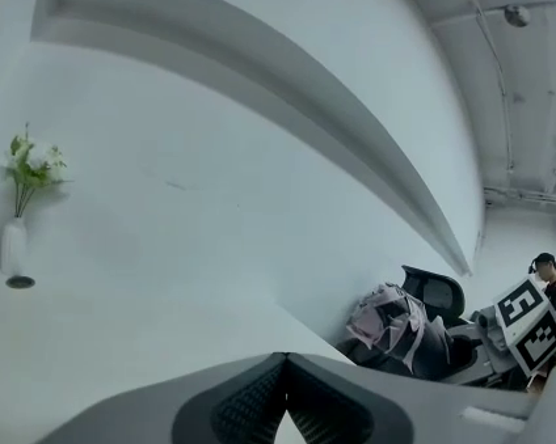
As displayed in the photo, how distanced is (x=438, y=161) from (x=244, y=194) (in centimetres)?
114.1

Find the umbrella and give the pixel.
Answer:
[396,322]

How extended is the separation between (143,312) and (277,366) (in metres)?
0.406

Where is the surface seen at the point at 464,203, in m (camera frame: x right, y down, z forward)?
(1.779, -0.247, 1.489)

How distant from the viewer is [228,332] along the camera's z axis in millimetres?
386

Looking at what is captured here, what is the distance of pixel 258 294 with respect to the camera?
60.6 centimetres

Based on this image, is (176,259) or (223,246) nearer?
(176,259)

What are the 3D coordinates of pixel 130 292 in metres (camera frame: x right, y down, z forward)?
(-0.364, 0.161, 0.399)

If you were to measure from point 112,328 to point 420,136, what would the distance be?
1.261m

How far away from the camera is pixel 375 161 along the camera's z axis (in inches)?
33.46

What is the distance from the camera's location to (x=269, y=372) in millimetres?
73

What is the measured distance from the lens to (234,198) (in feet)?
1.794

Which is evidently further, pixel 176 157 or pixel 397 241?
pixel 397 241

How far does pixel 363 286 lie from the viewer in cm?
90.8

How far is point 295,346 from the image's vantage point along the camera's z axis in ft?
1.305

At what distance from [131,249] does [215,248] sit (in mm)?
215

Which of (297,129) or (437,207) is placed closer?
(297,129)

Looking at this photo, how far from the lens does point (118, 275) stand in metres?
0.398
